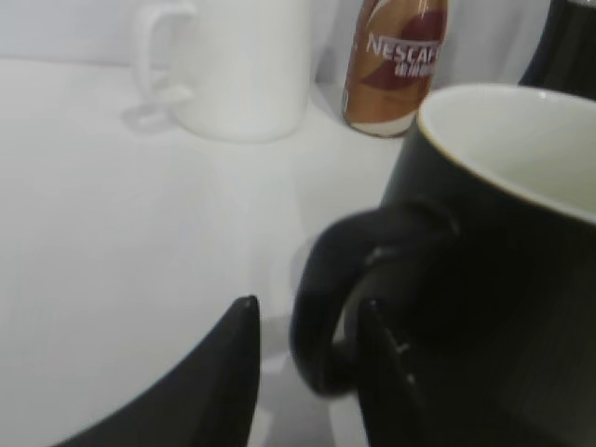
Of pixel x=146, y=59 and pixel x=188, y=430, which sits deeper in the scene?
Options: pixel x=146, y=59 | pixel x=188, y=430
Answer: pixel x=146, y=59
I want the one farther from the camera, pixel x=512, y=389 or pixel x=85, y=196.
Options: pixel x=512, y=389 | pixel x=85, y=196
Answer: pixel x=85, y=196
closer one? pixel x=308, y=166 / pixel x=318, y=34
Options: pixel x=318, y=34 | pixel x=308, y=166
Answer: pixel x=308, y=166
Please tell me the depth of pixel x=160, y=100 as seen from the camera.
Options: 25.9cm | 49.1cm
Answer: 25.9cm
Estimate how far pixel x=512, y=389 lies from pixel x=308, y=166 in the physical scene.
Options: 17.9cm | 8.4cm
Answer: 17.9cm
